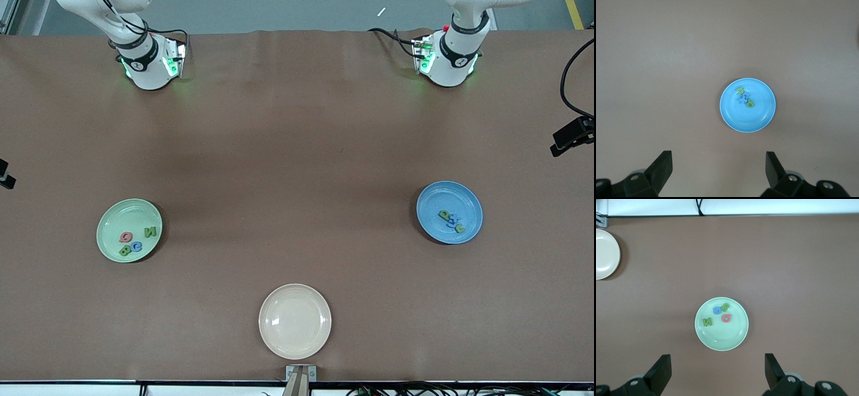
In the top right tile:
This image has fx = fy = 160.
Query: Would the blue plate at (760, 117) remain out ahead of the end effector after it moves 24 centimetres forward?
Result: Yes.
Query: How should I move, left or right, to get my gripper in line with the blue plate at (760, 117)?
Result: right
